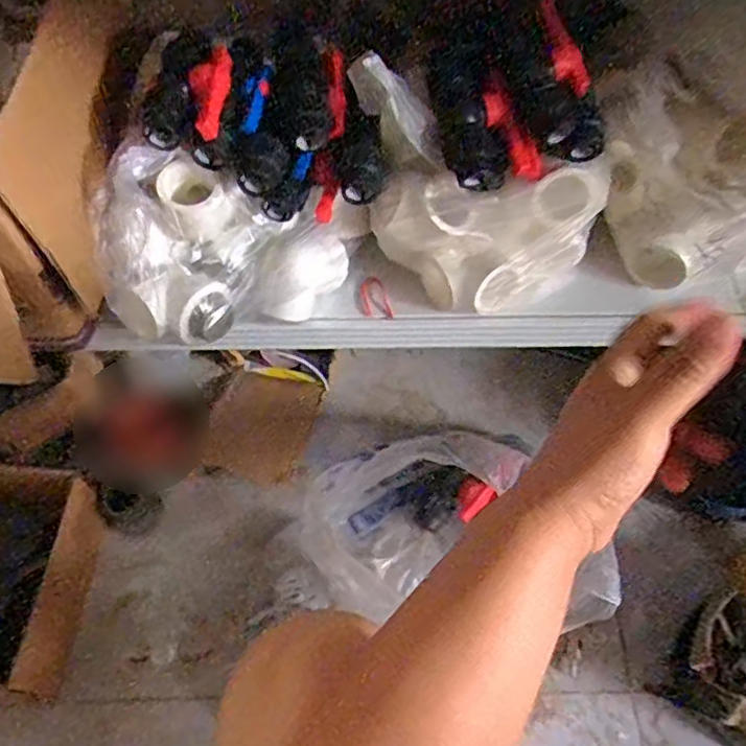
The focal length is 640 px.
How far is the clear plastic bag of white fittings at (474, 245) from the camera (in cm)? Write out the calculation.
Edge pixels: (369, 220), (606, 203)
True span ≈ 25.6 cm
Span in pixels = √((606 - 369)² + (220 - 203)²) = 238 px
Distance = focal length · true span / span in pixels = 640 · 25.6 / 238 = 68.8 cm
